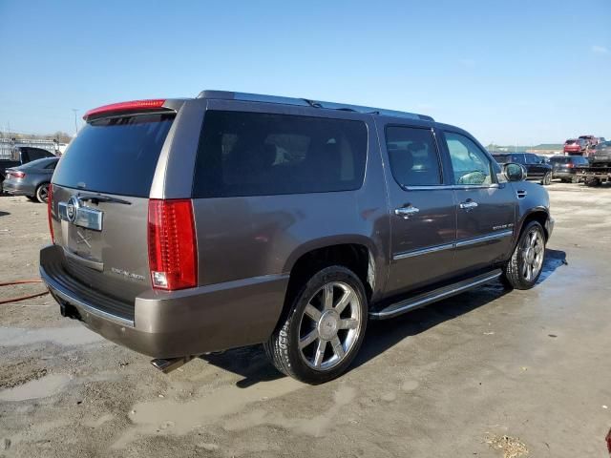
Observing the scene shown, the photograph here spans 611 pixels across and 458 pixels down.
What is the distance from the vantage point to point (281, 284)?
2977 millimetres

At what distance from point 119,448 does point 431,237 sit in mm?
2795

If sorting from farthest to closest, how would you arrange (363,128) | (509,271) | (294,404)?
(509,271), (363,128), (294,404)

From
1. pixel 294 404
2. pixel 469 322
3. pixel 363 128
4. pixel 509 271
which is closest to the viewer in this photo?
pixel 294 404

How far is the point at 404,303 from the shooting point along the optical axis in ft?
13.0

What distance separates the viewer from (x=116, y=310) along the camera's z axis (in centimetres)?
281

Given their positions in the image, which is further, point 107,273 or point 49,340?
point 49,340

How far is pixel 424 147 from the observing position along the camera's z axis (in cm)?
432

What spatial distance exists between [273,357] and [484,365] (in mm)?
1701

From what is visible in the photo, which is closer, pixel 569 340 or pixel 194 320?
pixel 194 320

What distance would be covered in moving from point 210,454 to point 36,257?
19.0 ft

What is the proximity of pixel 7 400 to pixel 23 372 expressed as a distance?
41 centimetres

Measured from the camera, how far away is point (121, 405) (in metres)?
3.11

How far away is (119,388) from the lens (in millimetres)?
3316

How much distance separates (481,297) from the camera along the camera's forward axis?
560 cm

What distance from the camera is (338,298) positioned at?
3562 mm

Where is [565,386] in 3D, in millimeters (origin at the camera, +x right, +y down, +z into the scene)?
(1850, 1123, 3406)

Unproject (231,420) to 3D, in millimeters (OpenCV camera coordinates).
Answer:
(-457, 1181, 2957)

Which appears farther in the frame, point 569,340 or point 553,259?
point 553,259

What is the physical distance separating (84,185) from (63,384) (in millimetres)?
1415

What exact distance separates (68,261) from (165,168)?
4.36 feet

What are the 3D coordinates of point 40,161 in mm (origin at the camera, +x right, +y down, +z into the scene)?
(-8290, -2106, 14992)

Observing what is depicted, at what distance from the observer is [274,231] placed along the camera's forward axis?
9.59 feet
